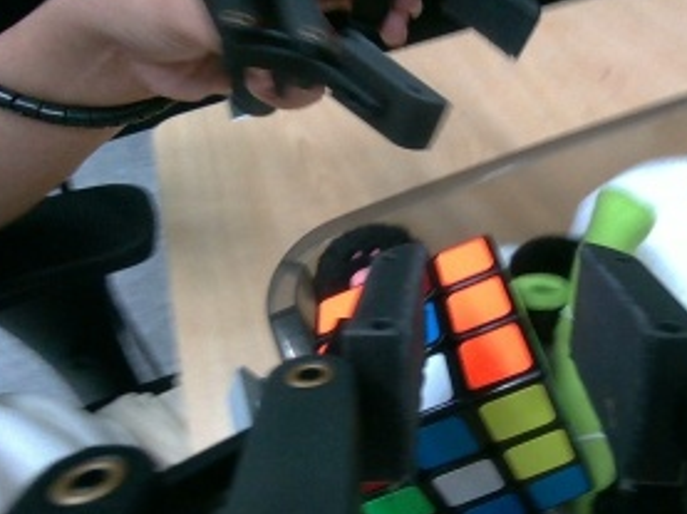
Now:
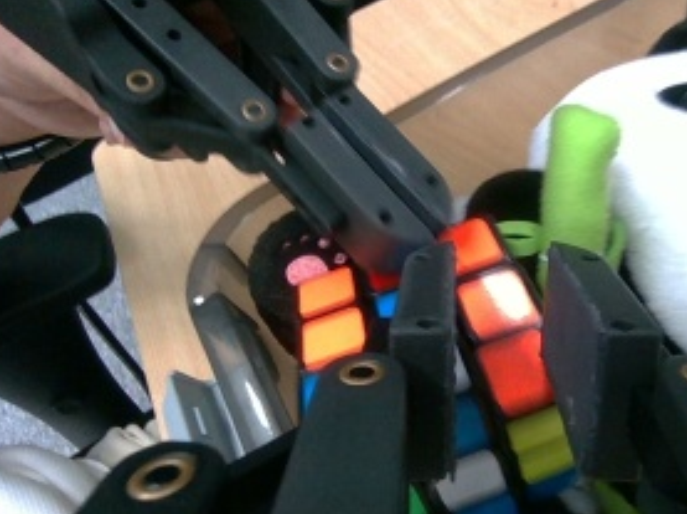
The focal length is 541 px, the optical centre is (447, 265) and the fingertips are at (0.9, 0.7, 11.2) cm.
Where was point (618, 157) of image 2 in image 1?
[649, 240]
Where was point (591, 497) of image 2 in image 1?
out of view
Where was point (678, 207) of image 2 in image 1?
out of view
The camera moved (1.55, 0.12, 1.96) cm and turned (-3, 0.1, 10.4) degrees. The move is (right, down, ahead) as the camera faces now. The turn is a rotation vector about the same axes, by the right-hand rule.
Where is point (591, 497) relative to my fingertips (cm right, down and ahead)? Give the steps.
In image 1: out of view, so can't triangulate
Estimated depth ≈ 10.3 cm
Right of the camera = (x − centre x) × depth / focal length = (591 − 447) × 10.3 / 541 = 2.7 cm
Down from the camera = (y − centre y) × depth / focal length = (497 − 265) × 10.3 / 541 = 4.4 cm
Offset = (right, down, depth) − fingertips = (2.7, 4.4, 10.3) − (0.9, 0.7, 11.2) = (1.8, 3.7, -0.9) cm
Between the fingers? no
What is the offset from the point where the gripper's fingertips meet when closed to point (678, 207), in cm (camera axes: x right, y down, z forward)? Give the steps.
In image 1: out of view, so can't triangulate
Estimated depth ≈ 15.1 cm
Right of the camera = (x − centre x) × depth / focal length = (678 − 447) × 15.1 / 541 = 6.4 cm
Down from the camera = (y − centre y) × depth / focal length = (207 − 265) × 15.1 / 541 = -1.6 cm
Offset = (right, down, depth) − fingertips = (6.4, -1.6, 15.1) − (0.9, 0.7, 11.2) = (5.5, -2.3, 3.9) cm
Between the fingers? no
